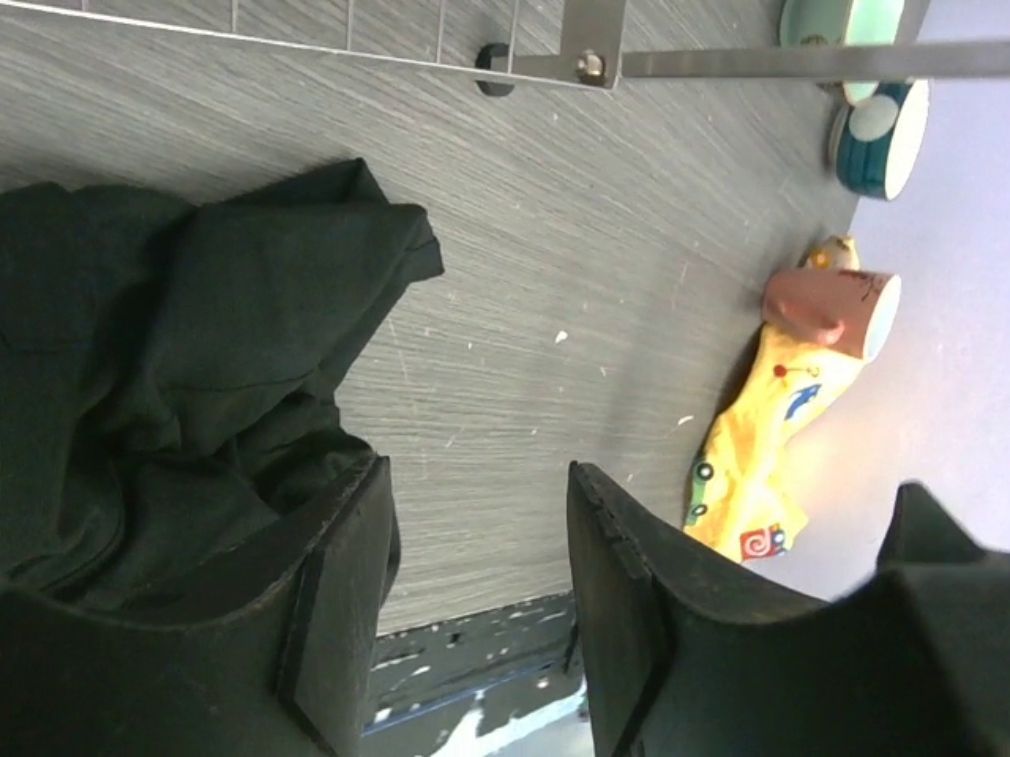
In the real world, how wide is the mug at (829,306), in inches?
2.7in

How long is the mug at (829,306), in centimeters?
11.4cm

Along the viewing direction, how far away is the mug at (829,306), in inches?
24.0in

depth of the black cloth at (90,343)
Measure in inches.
6.5in

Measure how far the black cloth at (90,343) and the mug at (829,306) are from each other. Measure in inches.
23.8in

